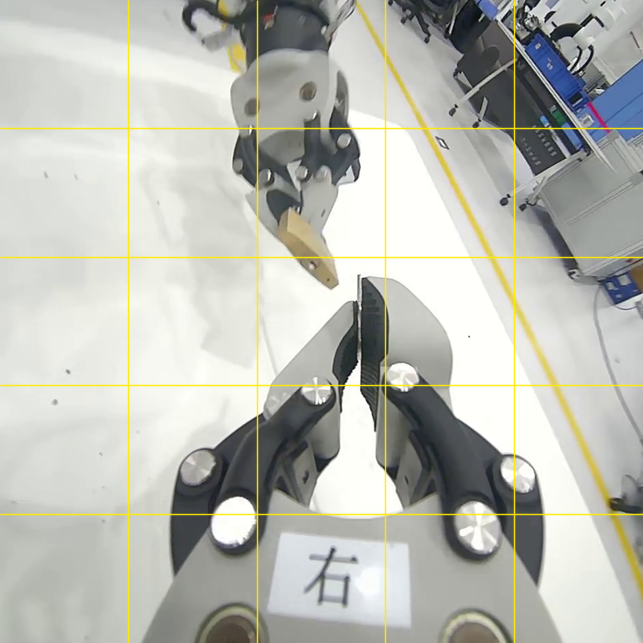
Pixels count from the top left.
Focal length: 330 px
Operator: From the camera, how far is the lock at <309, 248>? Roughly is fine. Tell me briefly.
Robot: The lock at <309, 248> lies at roughly 192mm from the camera.
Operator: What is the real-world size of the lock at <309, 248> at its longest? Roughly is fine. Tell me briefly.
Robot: The length of the lock at <309, 248> is about 52mm.
